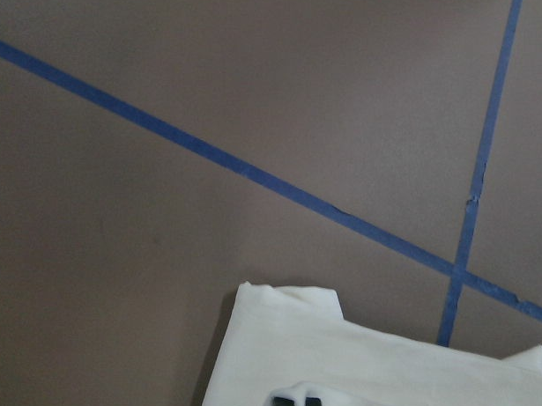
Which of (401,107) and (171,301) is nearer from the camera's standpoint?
(171,301)

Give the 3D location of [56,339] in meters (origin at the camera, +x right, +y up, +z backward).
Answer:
(-0.117, -0.074, -0.223)

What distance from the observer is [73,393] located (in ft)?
0.71

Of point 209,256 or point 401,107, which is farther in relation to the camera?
point 401,107

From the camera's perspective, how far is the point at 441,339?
0.28m

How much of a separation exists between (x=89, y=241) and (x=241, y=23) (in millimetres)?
190

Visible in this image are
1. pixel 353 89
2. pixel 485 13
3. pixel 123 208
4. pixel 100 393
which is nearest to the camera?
pixel 100 393

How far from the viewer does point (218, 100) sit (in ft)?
0.93

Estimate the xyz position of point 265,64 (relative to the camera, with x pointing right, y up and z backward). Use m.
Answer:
(-0.004, 0.102, -0.301)

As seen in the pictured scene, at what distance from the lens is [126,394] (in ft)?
0.73

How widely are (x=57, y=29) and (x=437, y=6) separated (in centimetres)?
30.7

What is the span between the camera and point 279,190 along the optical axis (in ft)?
0.91

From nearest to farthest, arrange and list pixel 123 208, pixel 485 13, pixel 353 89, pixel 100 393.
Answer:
1. pixel 100 393
2. pixel 123 208
3. pixel 353 89
4. pixel 485 13

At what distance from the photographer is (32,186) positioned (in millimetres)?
239

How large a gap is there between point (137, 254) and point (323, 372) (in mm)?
131

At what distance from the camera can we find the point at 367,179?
0.968ft

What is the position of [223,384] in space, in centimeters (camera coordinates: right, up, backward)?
(-2.7, -10.2, -23.0)

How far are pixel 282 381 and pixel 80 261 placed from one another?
0.443 feet

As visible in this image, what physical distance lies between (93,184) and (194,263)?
7.7 centimetres

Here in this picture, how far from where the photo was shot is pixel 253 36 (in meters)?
0.30

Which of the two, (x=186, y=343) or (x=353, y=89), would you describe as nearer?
(x=186, y=343)

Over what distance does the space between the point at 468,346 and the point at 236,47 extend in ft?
0.87

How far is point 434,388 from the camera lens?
25.4 cm
